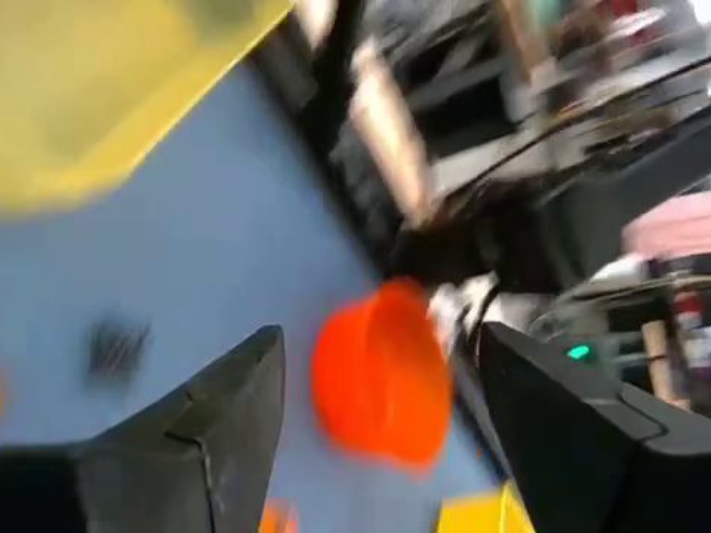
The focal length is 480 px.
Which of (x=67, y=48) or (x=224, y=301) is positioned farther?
(x=224, y=301)

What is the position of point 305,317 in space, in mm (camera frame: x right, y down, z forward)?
(-32, 33, 311)

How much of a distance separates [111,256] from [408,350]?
0.222m

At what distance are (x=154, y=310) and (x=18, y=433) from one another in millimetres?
73

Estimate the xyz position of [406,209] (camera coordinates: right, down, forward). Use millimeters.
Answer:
(43, -49, 422)

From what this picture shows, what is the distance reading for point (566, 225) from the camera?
0.322 metres

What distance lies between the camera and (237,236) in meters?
0.274

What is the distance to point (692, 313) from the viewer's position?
3.252 m

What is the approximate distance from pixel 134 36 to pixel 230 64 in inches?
3.15

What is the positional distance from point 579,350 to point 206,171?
11.663ft

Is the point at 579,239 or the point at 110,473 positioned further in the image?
the point at 579,239

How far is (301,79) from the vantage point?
32.6cm

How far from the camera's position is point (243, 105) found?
11.82 inches

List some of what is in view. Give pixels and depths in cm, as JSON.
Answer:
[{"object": "dark trinket", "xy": [119, 345], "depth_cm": 19.6}]

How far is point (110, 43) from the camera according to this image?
224mm

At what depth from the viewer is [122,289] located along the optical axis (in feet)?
0.684

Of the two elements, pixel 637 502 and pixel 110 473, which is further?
pixel 637 502

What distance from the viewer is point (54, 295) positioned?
0.184m
